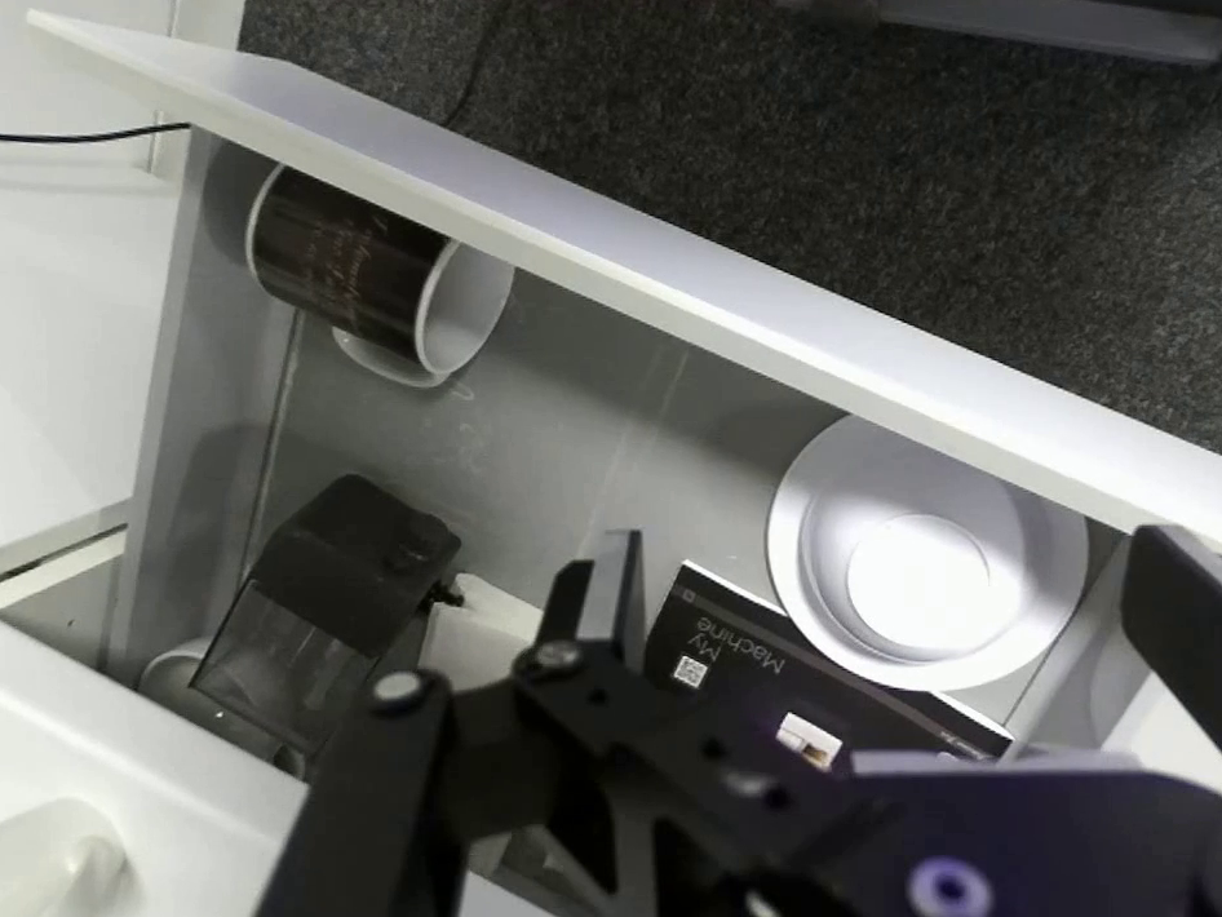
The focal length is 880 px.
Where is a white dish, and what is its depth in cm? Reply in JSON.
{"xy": [926, 556], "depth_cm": 45.2}
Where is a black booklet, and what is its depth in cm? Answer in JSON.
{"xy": [782, 660], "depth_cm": 51.5}
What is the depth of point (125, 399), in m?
0.661
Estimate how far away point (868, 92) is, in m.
1.077
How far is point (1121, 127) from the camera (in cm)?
102.0
